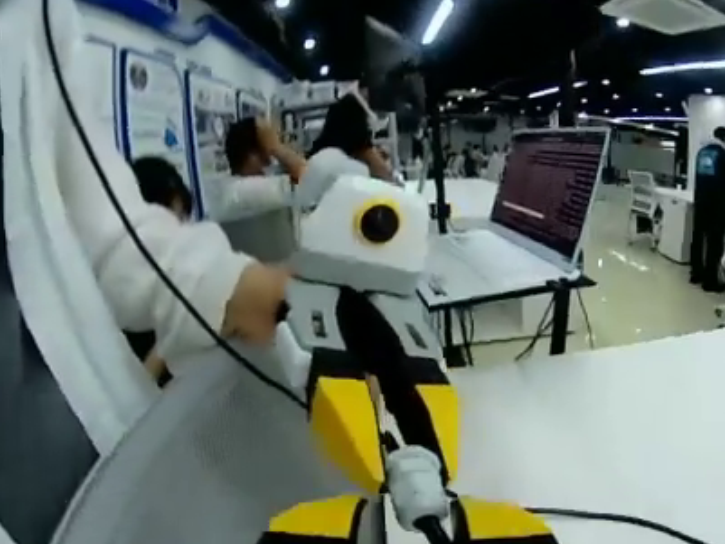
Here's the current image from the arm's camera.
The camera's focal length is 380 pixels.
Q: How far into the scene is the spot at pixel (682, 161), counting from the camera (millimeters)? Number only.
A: 3868
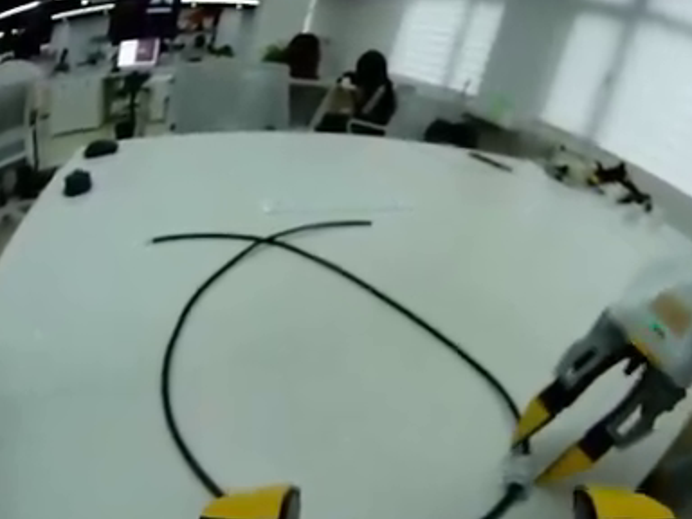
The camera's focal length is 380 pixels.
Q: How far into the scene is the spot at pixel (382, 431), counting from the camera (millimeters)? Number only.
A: 272
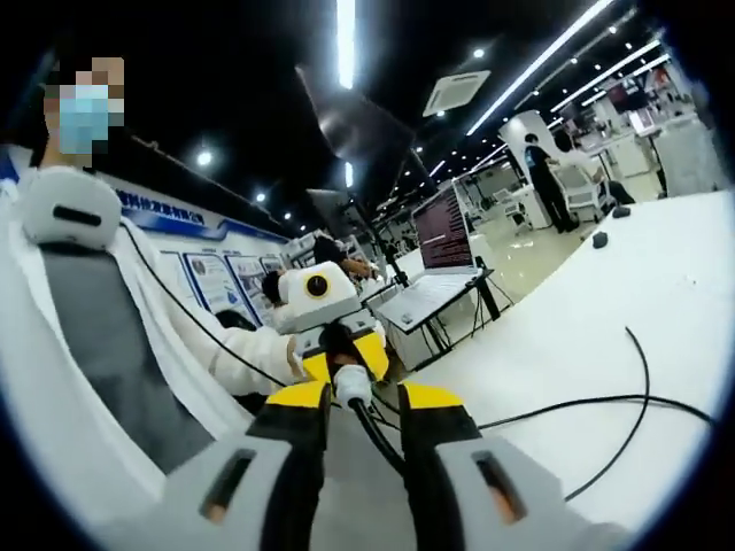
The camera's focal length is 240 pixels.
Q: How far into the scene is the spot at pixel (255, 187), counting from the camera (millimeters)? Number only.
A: 3536
